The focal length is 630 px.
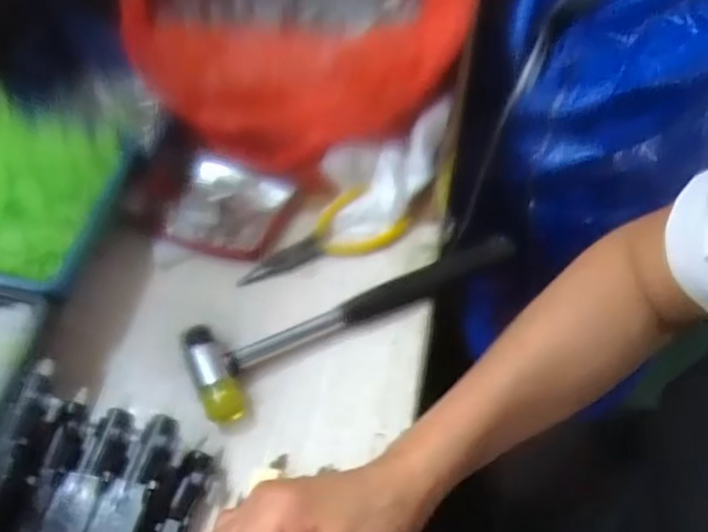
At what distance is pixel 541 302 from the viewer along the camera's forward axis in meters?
0.362

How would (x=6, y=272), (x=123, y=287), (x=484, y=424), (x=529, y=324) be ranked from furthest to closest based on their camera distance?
1. (x=123, y=287)
2. (x=6, y=272)
3. (x=529, y=324)
4. (x=484, y=424)

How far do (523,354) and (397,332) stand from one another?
0.328ft

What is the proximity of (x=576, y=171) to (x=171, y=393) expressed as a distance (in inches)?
15.40

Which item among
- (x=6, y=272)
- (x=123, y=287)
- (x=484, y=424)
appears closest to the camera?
(x=484, y=424)

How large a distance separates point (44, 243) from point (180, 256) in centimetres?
9.3

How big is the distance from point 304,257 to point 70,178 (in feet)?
0.567

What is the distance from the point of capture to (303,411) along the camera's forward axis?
0.395 meters

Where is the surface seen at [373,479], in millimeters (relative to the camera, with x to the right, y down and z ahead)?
(9, 99, 291)

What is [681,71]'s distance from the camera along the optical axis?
0.457 m

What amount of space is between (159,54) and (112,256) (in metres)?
0.149

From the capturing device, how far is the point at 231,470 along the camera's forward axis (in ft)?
1.233

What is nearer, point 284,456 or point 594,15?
point 284,456

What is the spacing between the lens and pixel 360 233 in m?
0.464

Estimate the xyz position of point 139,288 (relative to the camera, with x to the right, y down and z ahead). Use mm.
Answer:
(-155, 16, 453)

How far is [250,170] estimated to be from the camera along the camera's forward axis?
49.2cm

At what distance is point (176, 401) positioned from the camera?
404 mm

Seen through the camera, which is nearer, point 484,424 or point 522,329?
point 484,424

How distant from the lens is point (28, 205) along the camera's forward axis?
42.5cm

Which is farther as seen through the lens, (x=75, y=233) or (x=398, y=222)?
(x=398, y=222)

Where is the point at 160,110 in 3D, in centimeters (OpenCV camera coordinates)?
(-14.9, -12.0, 48.1)

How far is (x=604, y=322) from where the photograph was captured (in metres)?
0.344

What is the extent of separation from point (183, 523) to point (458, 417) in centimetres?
16.1
